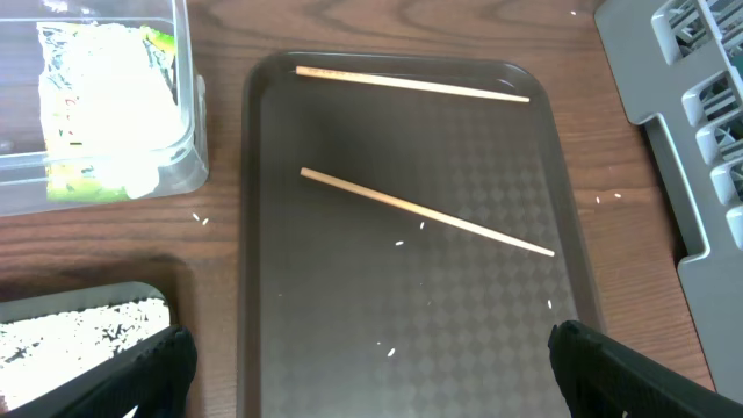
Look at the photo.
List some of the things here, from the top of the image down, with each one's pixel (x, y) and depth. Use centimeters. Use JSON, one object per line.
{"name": "gray plastic basket", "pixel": [673, 63], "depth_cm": 36.9}
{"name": "wooden chopstick", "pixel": [325, 73], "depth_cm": 36.5}
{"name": "clear plastic container", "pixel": [102, 101], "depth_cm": 25.0}
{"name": "white plastic packet", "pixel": [107, 101], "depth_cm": 25.0}
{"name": "wooden chopstick", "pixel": [326, 179], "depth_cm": 33.4}
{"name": "black baking tray", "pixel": [350, 305], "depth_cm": 30.4}
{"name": "tray of white rice", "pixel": [47, 343], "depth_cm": 25.7}

